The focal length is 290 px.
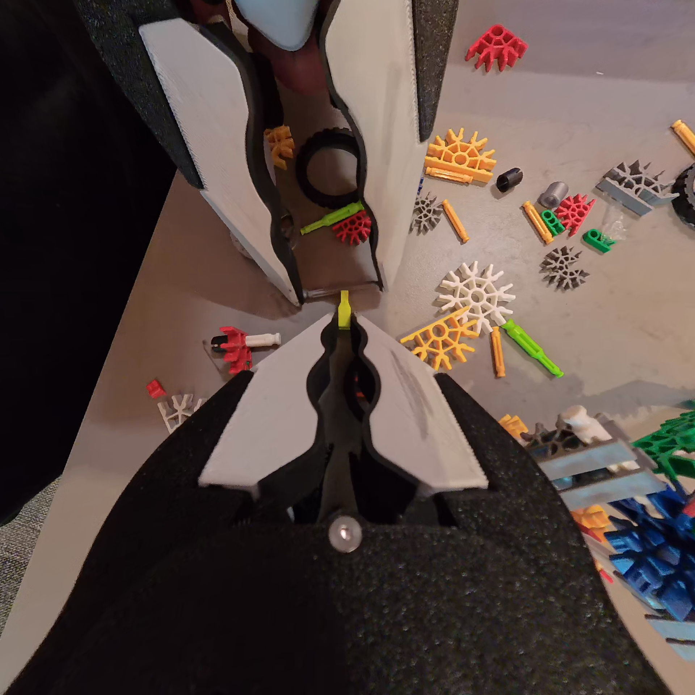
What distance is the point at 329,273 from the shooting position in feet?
0.521

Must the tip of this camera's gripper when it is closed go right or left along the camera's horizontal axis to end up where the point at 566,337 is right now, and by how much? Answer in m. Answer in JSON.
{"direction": "right", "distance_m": 0.112}

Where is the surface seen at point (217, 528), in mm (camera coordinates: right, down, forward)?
(-25, 34, 55)

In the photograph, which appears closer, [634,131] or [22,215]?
[22,215]

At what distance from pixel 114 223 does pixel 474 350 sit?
0.197 metres

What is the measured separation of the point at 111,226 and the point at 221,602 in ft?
0.604

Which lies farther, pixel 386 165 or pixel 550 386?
pixel 550 386

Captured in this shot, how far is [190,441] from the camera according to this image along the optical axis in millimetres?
72

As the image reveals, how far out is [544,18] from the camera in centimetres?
17.2

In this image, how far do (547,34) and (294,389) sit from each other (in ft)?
0.823

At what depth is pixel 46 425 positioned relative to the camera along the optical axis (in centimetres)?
14.7

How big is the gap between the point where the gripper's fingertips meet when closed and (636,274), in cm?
15.3

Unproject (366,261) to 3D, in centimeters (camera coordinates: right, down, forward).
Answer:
(1.1, -4.7, 15.9)

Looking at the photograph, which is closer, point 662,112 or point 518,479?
point 518,479

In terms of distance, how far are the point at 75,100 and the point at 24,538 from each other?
125.9cm

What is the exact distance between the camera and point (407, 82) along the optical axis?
8.6 centimetres

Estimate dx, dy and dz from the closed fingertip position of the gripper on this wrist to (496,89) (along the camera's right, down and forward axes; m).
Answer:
(0.085, -0.134, 0.016)

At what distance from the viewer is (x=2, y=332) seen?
12.2 centimetres

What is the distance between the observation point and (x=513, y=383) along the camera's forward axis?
5.85 inches

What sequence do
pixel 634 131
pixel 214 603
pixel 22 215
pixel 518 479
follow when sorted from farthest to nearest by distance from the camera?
pixel 634 131, pixel 22 215, pixel 518 479, pixel 214 603

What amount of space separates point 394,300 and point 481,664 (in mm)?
136

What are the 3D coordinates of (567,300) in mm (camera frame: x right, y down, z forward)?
(115, -24, 153)

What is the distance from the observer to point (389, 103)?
0.294 ft

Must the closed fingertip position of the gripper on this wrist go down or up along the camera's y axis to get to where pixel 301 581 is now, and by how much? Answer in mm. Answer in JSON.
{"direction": "down", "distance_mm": 52}

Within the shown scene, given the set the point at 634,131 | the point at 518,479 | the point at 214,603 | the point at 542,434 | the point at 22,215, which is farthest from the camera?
the point at 634,131

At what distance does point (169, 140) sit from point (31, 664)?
0.126 metres

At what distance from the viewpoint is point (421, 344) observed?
0.141 meters
